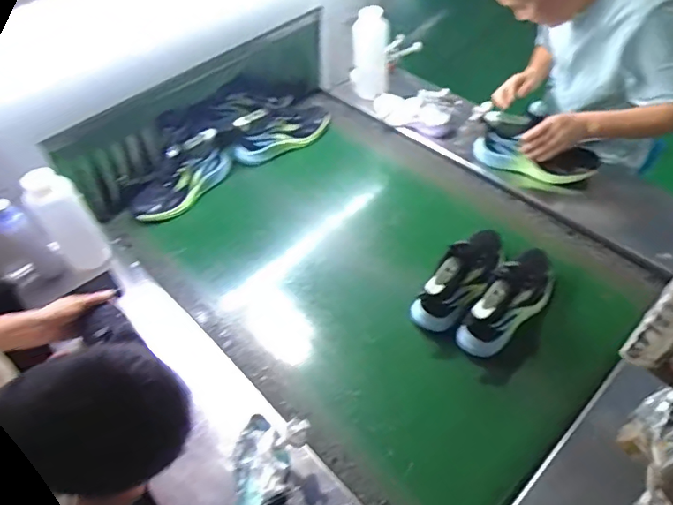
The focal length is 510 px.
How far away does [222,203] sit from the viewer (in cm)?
141.3

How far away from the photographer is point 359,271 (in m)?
1.18

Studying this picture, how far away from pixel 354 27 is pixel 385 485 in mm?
1163

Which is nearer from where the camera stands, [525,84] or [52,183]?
[52,183]

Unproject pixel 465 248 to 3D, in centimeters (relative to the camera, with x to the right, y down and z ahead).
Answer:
(26.0, -0.8, 101.8)

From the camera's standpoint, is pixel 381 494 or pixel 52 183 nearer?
pixel 381 494

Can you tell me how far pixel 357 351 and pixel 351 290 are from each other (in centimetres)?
15.4

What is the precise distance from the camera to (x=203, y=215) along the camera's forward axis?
136.0cm

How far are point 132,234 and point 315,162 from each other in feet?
1.76

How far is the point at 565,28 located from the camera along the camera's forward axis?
1248mm

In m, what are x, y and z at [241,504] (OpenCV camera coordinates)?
(-0.150, 0.398, 0.800)

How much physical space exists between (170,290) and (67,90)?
2.071 ft

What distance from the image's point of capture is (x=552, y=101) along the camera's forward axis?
1.38 metres

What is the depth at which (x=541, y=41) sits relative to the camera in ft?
4.76

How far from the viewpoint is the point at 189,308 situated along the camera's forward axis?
1.17m

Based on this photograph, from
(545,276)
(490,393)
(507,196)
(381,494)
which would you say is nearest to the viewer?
(381,494)

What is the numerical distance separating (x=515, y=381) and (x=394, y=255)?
0.39m

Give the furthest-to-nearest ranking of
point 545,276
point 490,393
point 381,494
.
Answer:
1. point 545,276
2. point 490,393
3. point 381,494

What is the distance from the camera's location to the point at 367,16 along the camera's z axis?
139.5 cm

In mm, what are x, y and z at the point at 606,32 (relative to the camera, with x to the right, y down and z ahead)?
(623, -509, 1169)

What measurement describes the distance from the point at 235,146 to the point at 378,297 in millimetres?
603

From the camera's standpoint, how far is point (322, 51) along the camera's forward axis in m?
1.45

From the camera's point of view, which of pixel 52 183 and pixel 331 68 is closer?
pixel 52 183
